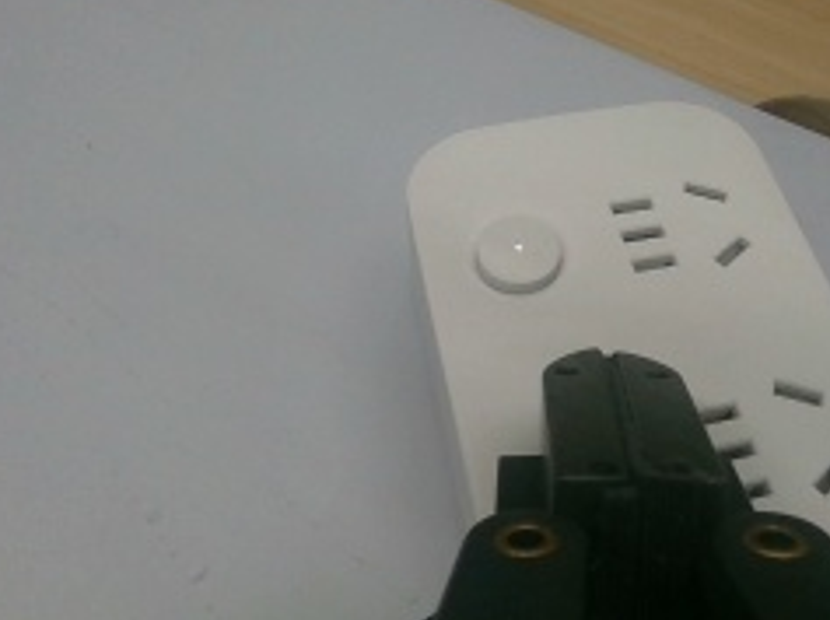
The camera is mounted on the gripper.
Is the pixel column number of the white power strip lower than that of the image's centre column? no
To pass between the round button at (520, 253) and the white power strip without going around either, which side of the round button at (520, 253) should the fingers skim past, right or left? right
